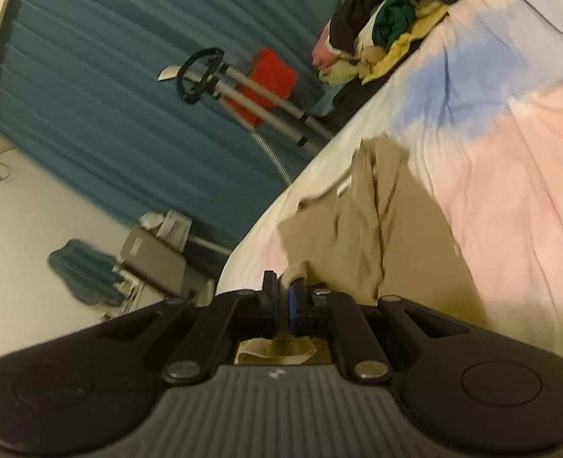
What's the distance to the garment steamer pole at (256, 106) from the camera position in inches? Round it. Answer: Approx. 43 inches.
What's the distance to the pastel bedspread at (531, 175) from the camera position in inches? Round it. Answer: Approx. 10 inches.
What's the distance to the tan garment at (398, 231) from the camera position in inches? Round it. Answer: Approx. 15 inches.
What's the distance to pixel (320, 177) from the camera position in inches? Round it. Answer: Approx. 25 inches.
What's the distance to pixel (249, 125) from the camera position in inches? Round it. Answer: Approx. 49 inches.
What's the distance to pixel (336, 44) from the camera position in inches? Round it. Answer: Approx. 43 inches.
